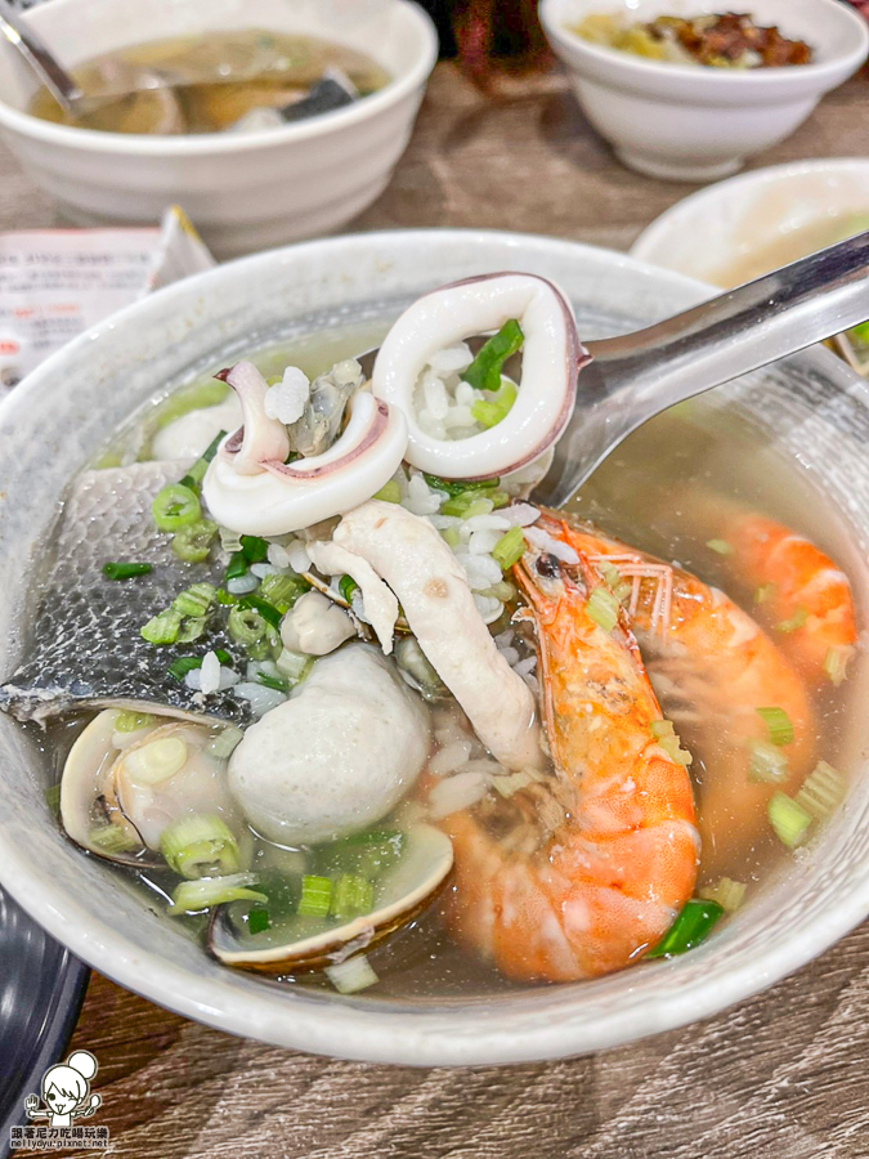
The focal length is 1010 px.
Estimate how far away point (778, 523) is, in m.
0.234
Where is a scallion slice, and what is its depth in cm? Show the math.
Pixel: (214, 893)
Endpoints: (173, 900), (255, 884)
Size in pixels = √((255 − 173)² + (900 − 884)²) = 84 px
Physical size ≈ 1.5 cm
Distance from the camera = focal length × physical size ÷ size in pixels = 1010 × 1.5 ÷ 84 = 18.0 cm
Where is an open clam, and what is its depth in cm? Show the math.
Pixel: (332, 930)
Endpoints: (227, 963), (451, 866)
Size in pixels = √((451 − 227)² + (963 − 866)²) = 244 px
Physical size ≈ 4.1 cm
Distance from the camera = focal length × physical size ÷ size in pixels = 1010 × 4.1 ÷ 244 = 17.0 cm
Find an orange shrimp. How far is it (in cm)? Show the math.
Pixel: (583, 813)
Endpoints: (564, 979), (568, 527)
Size in pixels = √((568 − 564)² + (979 − 527)²) = 452 px
Physical size ≈ 8.3 cm
Distance from the camera = focal length × physical size ÷ size in pixels = 1010 × 8.3 ÷ 452 = 18.5 cm
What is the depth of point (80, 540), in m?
0.213
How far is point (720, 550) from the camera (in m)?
0.232
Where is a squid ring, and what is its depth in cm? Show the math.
Pixel: (534, 381)
Endpoints: (416, 466), (550, 283)
Size in pixels = √((550 − 416)² + (466 − 283)²) = 227 px
Physical size ≈ 4.7 cm
Distance from the camera = focal length × physical size ÷ size in pixels = 1010 × 4.7 ÷ 227 = 20.9 cm
